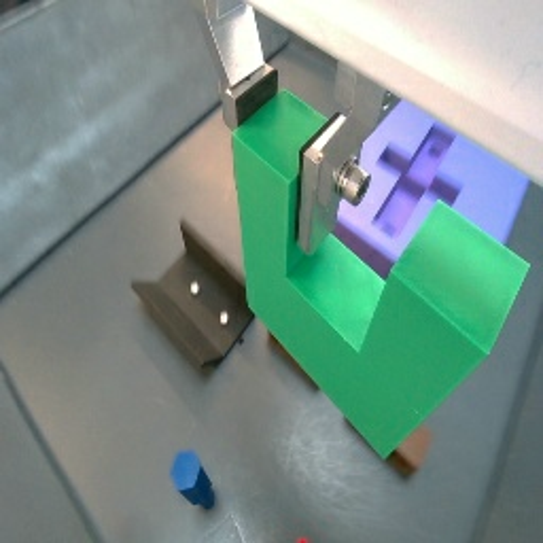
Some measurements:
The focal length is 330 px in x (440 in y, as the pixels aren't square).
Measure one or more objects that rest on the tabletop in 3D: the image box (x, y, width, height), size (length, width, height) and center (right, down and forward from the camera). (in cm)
blue hexagonal peg: [170, 450, 44, 59]; [2.2, 2.0, 10.0]; [-6.0, 13.7, 27.7] cm

